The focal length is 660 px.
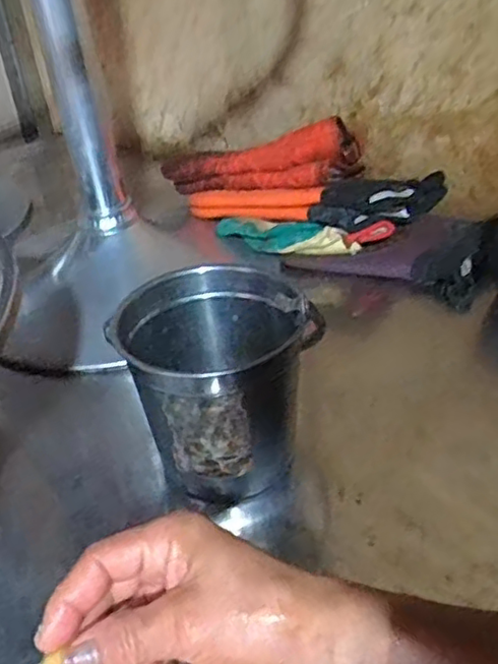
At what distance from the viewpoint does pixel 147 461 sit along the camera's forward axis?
21.21 inches

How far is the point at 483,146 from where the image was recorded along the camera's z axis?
0.740m

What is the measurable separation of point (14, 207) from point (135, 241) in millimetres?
341

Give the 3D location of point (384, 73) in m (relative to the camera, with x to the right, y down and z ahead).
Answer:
(0.153, -0.292, 0.773)

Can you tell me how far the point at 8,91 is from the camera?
4.203 ft

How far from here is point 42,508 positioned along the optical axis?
511 mm

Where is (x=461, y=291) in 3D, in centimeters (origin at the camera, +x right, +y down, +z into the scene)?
(21.8, -4.1, 69.0)

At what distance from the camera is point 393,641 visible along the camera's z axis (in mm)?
297

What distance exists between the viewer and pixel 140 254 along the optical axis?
73.3 cm

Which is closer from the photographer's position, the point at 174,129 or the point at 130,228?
the point at 130,228

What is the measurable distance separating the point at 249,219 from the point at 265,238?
1.30 inches

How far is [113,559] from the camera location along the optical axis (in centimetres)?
31.0

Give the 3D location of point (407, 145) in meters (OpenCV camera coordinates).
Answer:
(0.184, -0.217, 0.796)

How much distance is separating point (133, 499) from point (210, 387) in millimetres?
137

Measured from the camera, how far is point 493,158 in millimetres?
739

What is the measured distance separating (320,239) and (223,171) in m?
0.158

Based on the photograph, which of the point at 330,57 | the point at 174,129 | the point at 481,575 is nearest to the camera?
the point at 481,575

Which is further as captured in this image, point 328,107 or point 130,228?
point 328,107

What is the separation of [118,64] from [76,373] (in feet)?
2.109

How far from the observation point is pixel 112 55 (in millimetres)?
1076

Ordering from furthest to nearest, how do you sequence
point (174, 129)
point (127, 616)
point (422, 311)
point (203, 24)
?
point (174, 129) → point (203, 24) → point (422, 311) → point (127, 616)

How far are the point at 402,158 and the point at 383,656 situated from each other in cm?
63.3
